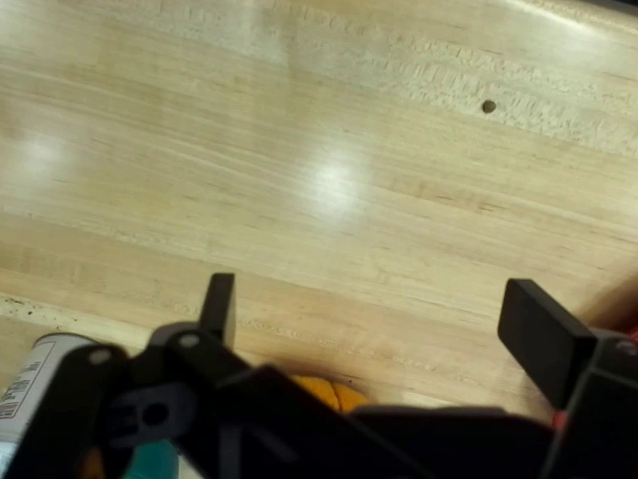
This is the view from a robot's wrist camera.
Weighing point x=267, y=104 against point x=179, y=422 for camera distance, the nearer is point x=179, y=422.
The nearer to the camera, of point x=124, y=256 and point x=201, y=103, is point x=201, y=103.
From the lens, the bench seen at x=288, y=219 is about 10.8 in away.
The range from the camera to point x=348, y=180 is 10.1 in.
